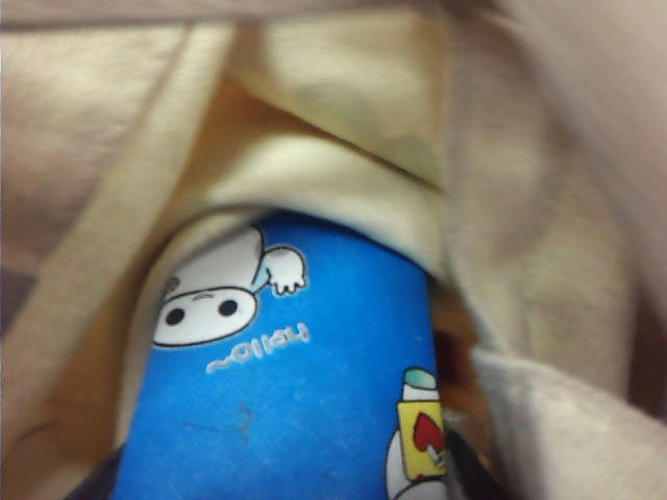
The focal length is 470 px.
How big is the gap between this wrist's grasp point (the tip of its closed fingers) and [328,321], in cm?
2.3

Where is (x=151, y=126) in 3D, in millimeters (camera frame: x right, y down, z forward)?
(-44, -28, 111)

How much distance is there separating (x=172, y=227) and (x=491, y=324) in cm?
7.7

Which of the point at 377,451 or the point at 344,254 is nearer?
the point at 377,451

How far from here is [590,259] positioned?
12.0cm

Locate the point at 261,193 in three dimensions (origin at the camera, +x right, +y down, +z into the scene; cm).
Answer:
(-1.9, -1.3, 11.2)

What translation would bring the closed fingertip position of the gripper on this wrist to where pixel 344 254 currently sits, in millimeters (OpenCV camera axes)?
(10, -36, 15)

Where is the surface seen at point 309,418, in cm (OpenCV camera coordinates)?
(-0.6, 3.1, 8.8)

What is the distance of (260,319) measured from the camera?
99 millimetres

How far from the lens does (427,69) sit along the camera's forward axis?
12.3 cm

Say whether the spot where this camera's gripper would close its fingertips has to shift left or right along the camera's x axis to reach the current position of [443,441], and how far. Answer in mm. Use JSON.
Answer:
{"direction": "right", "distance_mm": 29}

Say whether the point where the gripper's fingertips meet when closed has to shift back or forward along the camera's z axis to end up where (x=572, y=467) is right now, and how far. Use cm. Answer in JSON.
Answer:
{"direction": "back", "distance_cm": 1.9}

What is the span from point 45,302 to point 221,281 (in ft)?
0.131

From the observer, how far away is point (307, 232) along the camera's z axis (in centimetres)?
11.3

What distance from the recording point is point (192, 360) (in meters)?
0.093

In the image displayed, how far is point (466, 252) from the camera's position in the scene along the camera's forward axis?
0.114 m

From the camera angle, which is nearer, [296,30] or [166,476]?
[166,476]

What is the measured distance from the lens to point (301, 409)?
3.49 inches

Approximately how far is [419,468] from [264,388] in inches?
1.29

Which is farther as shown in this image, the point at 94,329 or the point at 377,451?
the point at 94,329

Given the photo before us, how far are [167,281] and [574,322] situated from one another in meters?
0.096

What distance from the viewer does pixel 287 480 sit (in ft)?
0.268

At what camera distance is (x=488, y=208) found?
11.9cm

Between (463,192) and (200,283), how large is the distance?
0.067 meters
